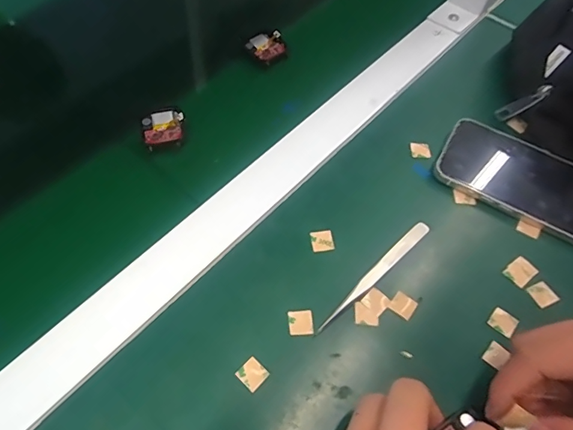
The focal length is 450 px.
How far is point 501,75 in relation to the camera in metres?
0.44

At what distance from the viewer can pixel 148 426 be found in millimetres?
367

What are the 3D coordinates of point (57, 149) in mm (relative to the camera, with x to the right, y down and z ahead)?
(-575, -165, 1088)

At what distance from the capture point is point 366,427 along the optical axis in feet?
0.73

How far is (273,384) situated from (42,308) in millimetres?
772

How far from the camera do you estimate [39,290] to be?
3.217 ft

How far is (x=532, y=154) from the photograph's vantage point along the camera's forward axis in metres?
0.39

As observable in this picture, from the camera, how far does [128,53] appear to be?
1076 millimetres

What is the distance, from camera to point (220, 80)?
975mm

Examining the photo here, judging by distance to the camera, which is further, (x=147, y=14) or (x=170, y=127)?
(x=147, y=14)

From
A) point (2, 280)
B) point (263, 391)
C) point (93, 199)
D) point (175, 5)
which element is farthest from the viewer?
point (93, 199)

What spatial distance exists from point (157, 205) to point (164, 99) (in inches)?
11.53

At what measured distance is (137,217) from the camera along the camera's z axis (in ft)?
3.97

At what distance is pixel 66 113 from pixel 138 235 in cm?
36.2

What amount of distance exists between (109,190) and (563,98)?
41.22 inches

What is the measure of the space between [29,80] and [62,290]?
49.3 centimetres

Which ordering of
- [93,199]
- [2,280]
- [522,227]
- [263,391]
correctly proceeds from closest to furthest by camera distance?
[522,227], [263,391], [2,280], [93,199]

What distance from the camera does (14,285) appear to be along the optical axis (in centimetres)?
93.6

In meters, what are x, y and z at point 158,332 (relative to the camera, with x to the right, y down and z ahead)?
(-0.117, 0.106, 0.405)

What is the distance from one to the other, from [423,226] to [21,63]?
1.00 meters

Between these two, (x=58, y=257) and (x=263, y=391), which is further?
(x=58, y=257)

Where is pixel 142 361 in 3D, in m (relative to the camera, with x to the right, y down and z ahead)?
(-0.127, 0.128, 0.391)
